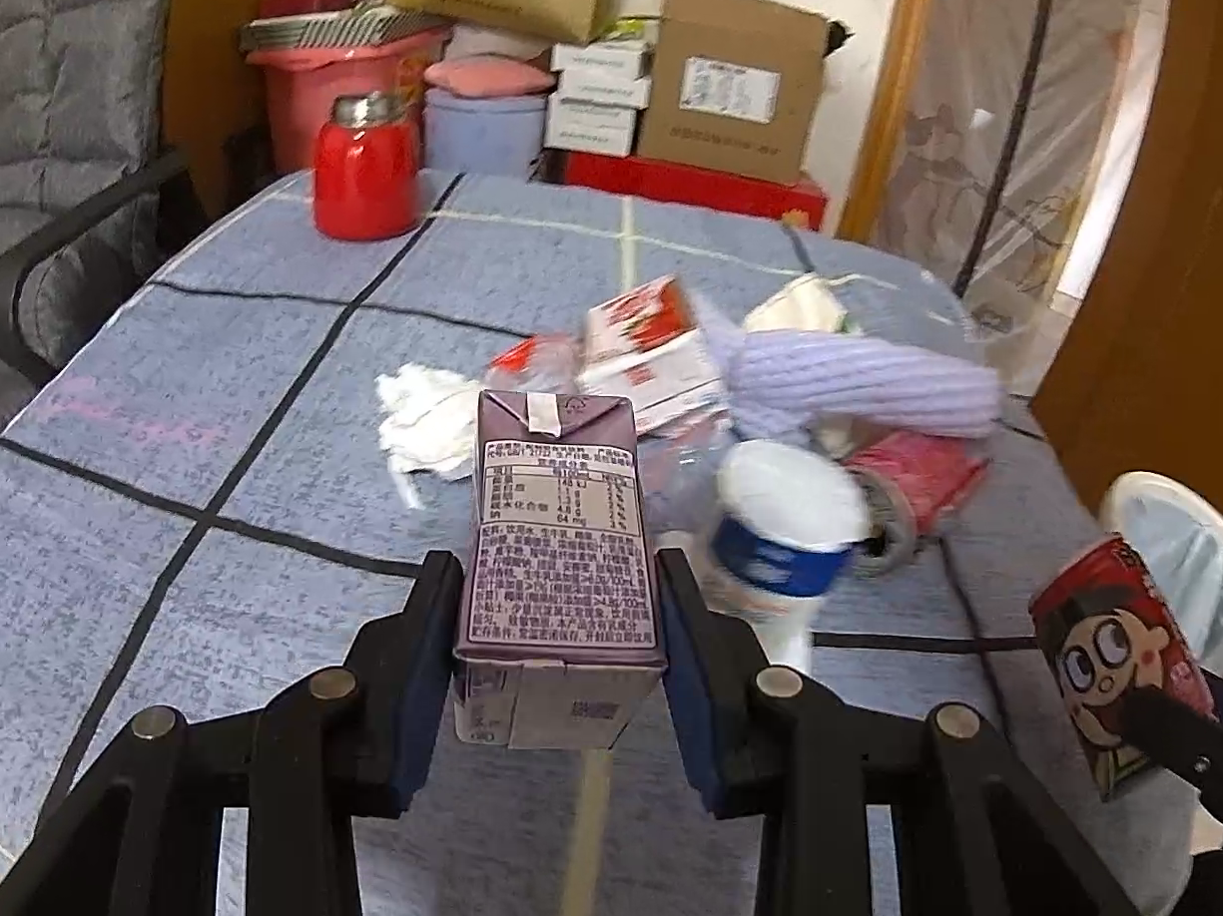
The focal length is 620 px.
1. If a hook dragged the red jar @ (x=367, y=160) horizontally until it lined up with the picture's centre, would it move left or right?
right
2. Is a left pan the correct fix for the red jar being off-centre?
yes
